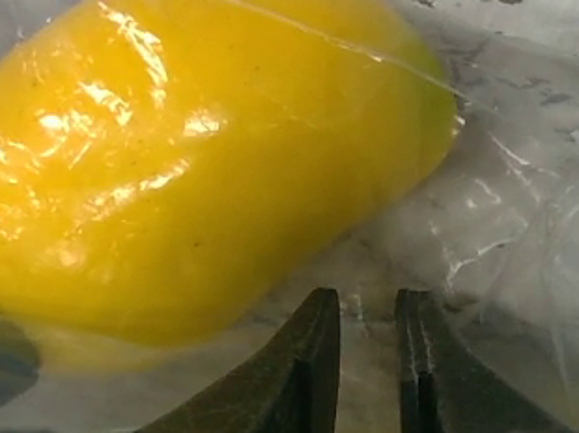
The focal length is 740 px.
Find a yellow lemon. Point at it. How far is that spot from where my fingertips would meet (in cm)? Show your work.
Where the fingertips would meet: pixel (367, 302), depth ≈ 14.9 cm
Yellow lemon: pixel (221, 111), depth ≈ 12.5 cm
Ahead = object depth - fingertip depth = 12.5 - 14.9 = -2.4 cm
Right of the fingertips ≈ -2.4 cm
Down from the fingertips ≈ -3.5 cm
Straight-line distance = sqrt(ahead^2 + right^2 + down^2) = sqrt((-2.4)^2 + (-2.4)^2 + (-3.5)^2) = 4.9 cm
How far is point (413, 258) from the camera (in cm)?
15.8
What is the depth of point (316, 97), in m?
0.13
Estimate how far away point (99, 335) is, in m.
0.13
